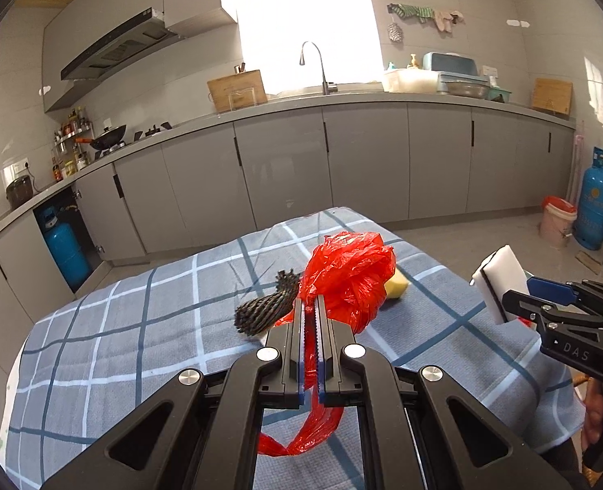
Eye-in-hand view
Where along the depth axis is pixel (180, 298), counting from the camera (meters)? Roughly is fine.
0.39 m, roughly.
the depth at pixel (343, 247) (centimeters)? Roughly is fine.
15 cm.
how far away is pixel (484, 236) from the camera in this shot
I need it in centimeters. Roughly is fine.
120 cm.
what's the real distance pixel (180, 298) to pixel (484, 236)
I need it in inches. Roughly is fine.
Estimated: 60 in.
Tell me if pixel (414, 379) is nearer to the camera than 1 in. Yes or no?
no
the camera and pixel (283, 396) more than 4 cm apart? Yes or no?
yes
